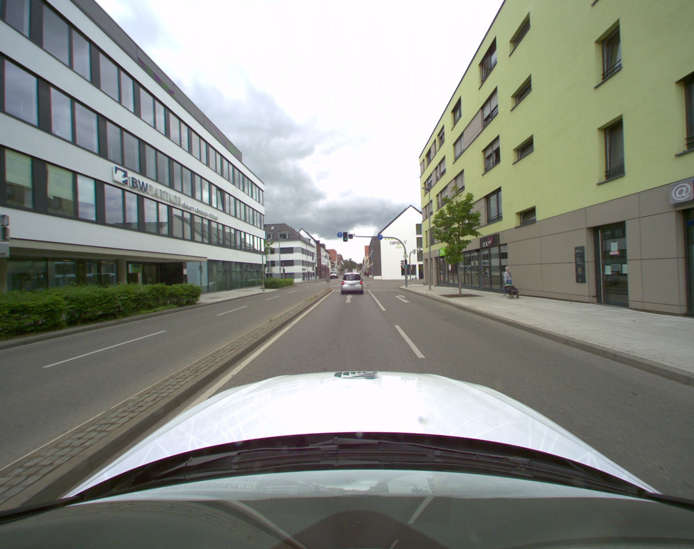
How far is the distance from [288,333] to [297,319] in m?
2.03

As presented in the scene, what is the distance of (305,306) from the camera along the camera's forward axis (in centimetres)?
1138

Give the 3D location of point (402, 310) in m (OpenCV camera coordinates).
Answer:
(2.18, 1.41, 10.49)

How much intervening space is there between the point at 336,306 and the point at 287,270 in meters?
47.7

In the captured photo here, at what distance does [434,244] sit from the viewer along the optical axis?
28.7 metres

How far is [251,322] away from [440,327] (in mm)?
5814

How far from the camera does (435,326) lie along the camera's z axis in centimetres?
729

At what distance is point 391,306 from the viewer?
1165 cm

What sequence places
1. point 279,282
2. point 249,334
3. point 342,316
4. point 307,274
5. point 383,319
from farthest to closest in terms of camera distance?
point 307,274
point 279,282
point 342,316
point 383,319
point 249,334

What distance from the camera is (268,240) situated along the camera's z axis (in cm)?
5794

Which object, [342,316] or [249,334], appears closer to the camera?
[249,334]

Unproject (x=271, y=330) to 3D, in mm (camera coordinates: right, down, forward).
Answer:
(-1896, 1399, 6773)

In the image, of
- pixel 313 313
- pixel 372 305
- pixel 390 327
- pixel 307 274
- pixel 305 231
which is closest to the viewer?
pixel 390 327

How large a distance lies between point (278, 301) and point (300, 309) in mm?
5816

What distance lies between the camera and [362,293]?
62.7ft

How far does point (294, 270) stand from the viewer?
191 feet

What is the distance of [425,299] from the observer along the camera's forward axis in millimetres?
14486

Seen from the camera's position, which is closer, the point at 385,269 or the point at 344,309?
the point at 344,309

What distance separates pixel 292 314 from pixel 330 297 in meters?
7.34

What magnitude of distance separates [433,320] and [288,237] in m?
53.1

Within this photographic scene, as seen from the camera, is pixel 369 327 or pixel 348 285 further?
pixel 348 285

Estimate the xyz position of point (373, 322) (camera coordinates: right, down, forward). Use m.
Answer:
(0.84, 1.46, 8.26)

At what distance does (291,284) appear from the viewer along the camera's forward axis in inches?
1625
